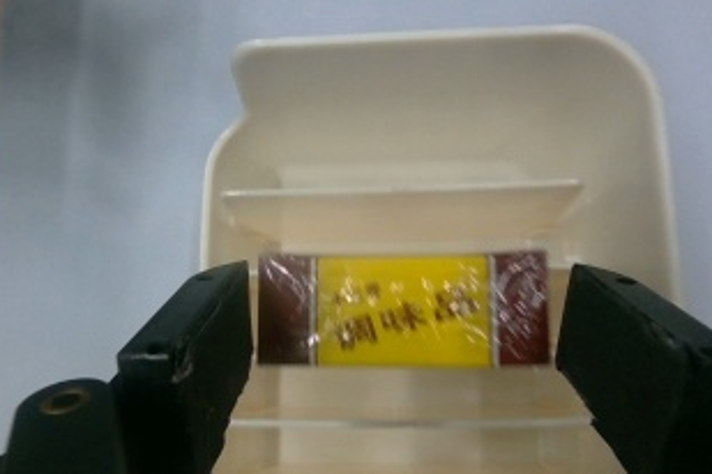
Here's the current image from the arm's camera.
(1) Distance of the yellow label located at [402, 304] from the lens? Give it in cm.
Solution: Approximately 10 centimeters.
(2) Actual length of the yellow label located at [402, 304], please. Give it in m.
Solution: Approximately 0.03 meters.
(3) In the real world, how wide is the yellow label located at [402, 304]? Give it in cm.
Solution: Approximately 2 centimeters.
